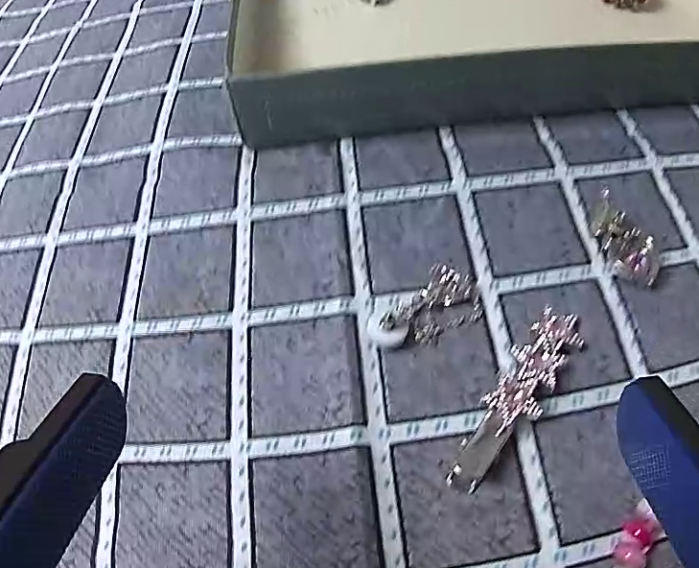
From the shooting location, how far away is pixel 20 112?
26.4cm

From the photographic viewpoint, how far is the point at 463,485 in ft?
0.492

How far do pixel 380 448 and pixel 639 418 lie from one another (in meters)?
0.076

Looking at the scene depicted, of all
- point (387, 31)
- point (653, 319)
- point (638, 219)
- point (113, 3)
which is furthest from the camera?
point (113, 3)

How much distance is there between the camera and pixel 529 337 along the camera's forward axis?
0.566 feet

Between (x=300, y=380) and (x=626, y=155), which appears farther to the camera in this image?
(x=626, y=155)

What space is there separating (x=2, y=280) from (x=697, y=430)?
22.6 centimetres

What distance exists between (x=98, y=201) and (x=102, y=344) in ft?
0.221

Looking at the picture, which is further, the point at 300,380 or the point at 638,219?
the point at 638,219

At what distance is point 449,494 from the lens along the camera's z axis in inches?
5.87

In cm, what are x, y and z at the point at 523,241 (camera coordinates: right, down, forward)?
(5.8, -1.4, 19.3)

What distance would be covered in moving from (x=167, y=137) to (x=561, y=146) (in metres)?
0.163

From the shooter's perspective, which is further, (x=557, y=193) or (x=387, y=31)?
(x=387, y=31)

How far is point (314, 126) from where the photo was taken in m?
0.220

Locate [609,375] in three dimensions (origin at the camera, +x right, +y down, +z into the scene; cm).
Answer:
(7.6, 2.9, 16.2)

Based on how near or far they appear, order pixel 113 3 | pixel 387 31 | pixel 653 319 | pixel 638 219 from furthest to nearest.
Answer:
pixel 113 3 → pixel 387 31 → pixel 638 219 → pixel 653 319

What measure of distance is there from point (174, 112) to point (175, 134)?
0.63 inches

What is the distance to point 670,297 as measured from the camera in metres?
0.174

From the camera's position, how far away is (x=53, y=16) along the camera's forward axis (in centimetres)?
32.6

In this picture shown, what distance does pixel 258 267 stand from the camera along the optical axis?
0.644 ft

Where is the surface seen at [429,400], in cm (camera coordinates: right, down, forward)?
(2.2, 3.3, 16.5)

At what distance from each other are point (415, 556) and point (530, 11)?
0.849ft

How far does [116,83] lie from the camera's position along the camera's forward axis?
10.54 inches
